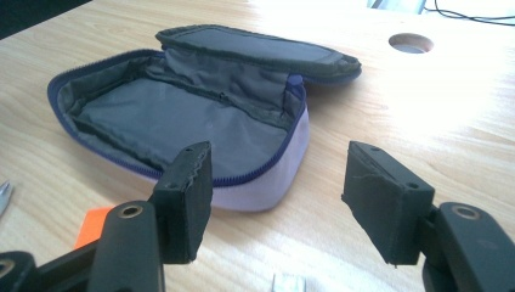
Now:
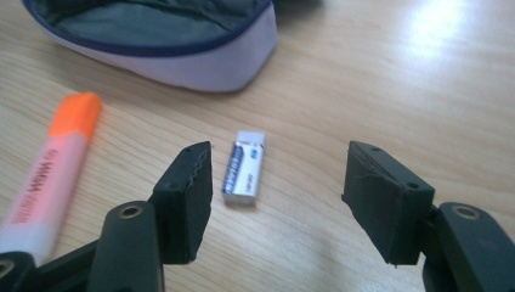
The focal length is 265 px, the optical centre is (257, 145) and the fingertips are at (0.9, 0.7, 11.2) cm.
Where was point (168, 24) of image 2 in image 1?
[192, 109]
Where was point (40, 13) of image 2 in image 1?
[64, 104]
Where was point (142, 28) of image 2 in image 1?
[166, 113]
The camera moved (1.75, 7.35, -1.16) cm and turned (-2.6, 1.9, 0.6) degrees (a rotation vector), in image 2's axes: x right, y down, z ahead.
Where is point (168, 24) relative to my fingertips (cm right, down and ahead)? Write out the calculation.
In image 1: (192, 109)
Lens distortion: small
Corrected for the turn = (192, 109) rotated by (2.6, -1.9, -0.6) degrees = (182, 97)
Shift in y = 97 - 24 = 73 px
Pixels from centre = 97 - 145 = -48 px
Depth = (focal length × move down - pixels from centre × move ahead) / shift = (265 × 7.35 - (-48) × (-1.16)) / 73 = (1947.75 - 55.68) / 73 = 1892.07 / 73 = 25.9 cm
Right of the camera = (x - centre x) × depth / focal length = (168 - 257) × 25.9 / 265 = -8.7 cm
Down from the camera = (y - centre y) × depth / focal length = (24 - 145) × 25.9 / 265 = -11.8 cm
Offset = (right, down, depth) - fingertips = (-8.7, -11.8, 25.9) - (0.9, 0.7, 11.2) = (-9.6, -12.5, 14.7) cm
If I closed now, would that point be between the fingertips? no
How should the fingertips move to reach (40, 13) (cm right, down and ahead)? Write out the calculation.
In image 1: (64, 104)
Lens distortion: small
Corrected for the turn = (64, 104) rotated by (2.6, -1.9, -0.6) degrees = (48, 93)
Shift in y = 93 - 13 = 80 px
Pixels from centre = 93 - 145 = -52 px
Depth = (focal length × move down - pixels from centre × move ahead) / shift = (265 × 7.35 - (-52) × (-1.16)) / 80 = (1947.75 - 60.32) / 80 = 1887.43 / 80 = 23.6 cm
Right of the camera ≈ -19.5 cm
Down from the camera ≈ -11.8 cm
Offset = (right, down, depth) - fingertips = (-19.5, -11.8, 23.6) - (0.9, 0.7, 11.2) = (-20.4, -12.5, 12.4) cm
If I closed now, would that point be between the fingertips? no
